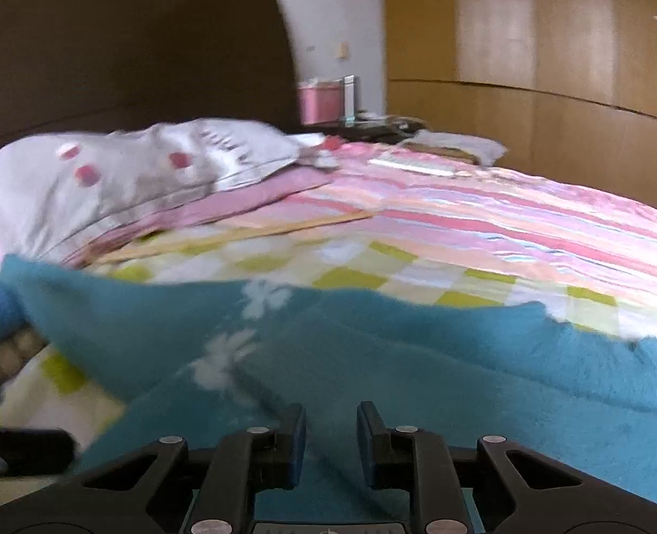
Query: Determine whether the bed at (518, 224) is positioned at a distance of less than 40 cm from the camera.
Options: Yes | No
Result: No
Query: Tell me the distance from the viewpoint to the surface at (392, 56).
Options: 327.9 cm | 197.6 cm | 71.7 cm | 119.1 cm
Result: 197.6 cm
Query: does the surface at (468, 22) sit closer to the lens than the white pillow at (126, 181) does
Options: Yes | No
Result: No
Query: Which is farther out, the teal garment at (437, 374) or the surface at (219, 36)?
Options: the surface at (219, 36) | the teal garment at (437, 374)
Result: the surface at (219, 36)
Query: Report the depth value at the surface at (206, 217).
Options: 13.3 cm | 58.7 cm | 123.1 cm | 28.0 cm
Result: 58.7 cm
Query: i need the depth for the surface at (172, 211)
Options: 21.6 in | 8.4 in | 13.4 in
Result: 21.6 in
